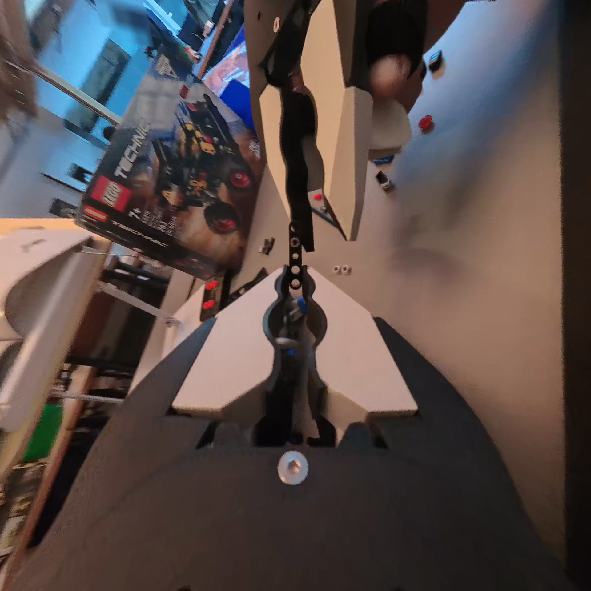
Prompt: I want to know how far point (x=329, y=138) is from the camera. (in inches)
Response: 4.6 inches.

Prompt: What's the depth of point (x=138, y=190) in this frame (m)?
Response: 0.287 metres.

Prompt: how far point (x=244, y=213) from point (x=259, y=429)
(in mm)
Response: 310 millimetres.

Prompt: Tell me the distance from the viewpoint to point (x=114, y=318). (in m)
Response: 1.247 metres.

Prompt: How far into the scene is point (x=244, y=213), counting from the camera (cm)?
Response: 39.0 centimetres.

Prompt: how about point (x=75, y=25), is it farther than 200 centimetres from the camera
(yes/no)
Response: Yes.

